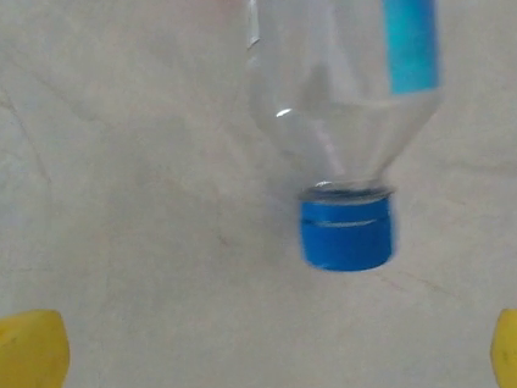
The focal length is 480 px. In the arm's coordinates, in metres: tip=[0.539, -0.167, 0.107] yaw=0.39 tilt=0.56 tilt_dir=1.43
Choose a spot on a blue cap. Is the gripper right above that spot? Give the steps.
Blue cap: pixel (346, 232)
Going straight down, the gripper lands at: (209, 257)
Gap right in the image: about 0.041 m
Gap up in the image: about 0.010 m
Image right, in the arm's axes = (cos(yaw), sin(yaw)) = (cos(0.39), sin(0.39)) = (0.925, 0.380)
Image up, in the arm's axes = (-sin(yaw), cos(yaw)) = (-0.380, 0.925)
Move = gap right * image right + gap up * image up = 0.041 * (0.925, 0.380) + 0.010 * (-0.380, 0.925) = (0.034, 0.025) m
New position = tip + move = (0.539, -0.167) + (0.034, 0.025) = (0.573, -0.142) m
Length of the move = sqrt(0.034^2 + 0.025^2) = 0.042 m
Lined up (within 0.02 m)? 0.042 >= 0.02, so no
